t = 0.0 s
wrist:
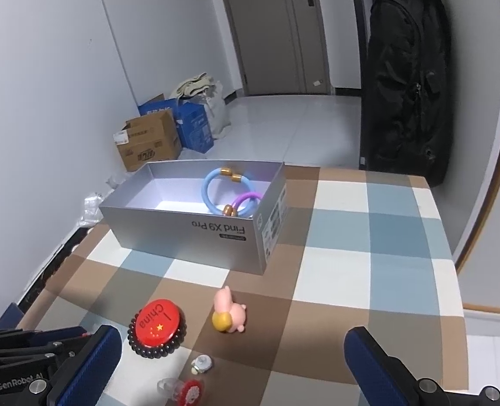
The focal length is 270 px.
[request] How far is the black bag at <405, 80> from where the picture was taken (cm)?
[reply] 36
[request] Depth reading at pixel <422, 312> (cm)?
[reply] 17
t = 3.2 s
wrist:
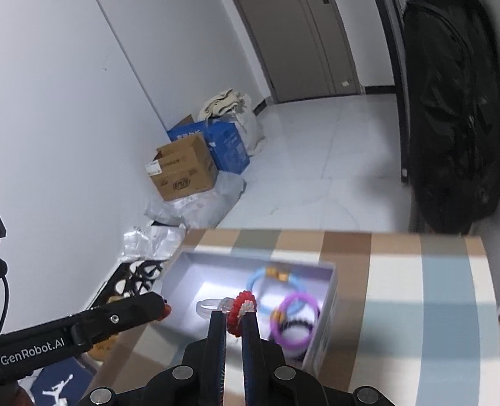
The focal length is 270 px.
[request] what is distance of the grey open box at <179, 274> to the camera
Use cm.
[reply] 30
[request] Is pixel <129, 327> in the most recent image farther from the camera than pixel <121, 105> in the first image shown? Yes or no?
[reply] No.
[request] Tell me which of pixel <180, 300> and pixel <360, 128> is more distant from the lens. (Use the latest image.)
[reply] pixel <360, 128>
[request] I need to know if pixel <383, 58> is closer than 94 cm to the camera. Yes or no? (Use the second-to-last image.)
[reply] Yes.
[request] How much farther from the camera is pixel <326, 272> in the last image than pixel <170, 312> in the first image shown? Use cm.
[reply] 4
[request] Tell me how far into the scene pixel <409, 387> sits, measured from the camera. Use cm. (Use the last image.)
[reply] 15
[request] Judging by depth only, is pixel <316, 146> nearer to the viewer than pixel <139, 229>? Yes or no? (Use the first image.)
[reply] No.
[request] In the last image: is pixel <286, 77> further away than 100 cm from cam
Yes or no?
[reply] Yes.
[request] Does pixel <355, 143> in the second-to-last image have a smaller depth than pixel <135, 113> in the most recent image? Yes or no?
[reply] No.
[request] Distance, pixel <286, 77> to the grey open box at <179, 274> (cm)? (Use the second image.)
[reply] 242
